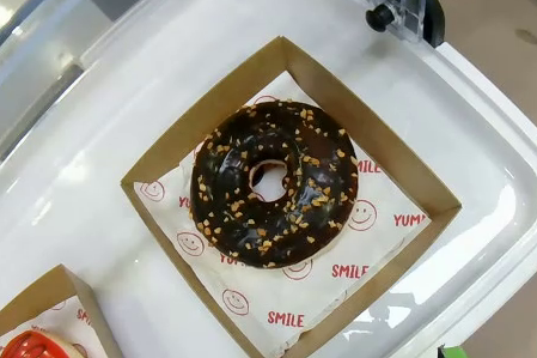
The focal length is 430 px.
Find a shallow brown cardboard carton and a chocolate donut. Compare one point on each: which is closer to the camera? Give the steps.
Shallow brown cardboard carton: pixel (281, 55), depth ≈ 24.4 cm
Chocolate donut: pixel (278, 232), depth ≈ 21.2 cm
Comparison: 21.2 < 24.4
Closer: chocolate donut
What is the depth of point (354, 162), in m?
0.220
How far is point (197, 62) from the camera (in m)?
0.275
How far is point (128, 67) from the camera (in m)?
0.285
